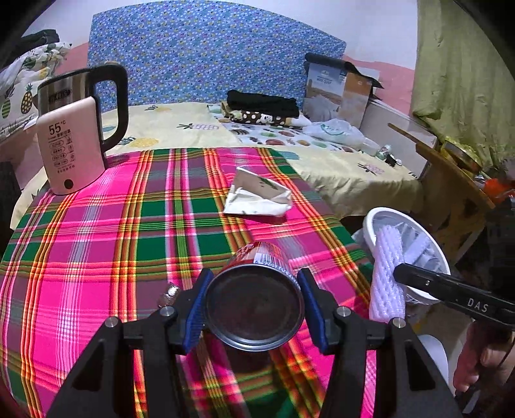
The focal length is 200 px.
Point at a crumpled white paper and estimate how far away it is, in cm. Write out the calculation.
Pixel: (257, 196)
Endpoints: (229, 189), (289, 209)
Size in the image = sqrt((289 - 229)^2 + (209 - 189)^2) = 63 px
Physical size ≈ 9.0 cm
Depth = focal length * physical size / size in the image = 200 * 9.0 / 63 = 28.6 cm
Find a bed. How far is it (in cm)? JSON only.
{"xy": [338, 167], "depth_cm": 72.3}
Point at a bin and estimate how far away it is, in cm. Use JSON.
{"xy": [370, 222], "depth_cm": 31.8}
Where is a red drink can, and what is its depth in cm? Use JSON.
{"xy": [257, 299], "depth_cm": 9.8}
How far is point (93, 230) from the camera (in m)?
0.201
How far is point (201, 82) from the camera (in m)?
1.053
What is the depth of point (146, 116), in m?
0.859
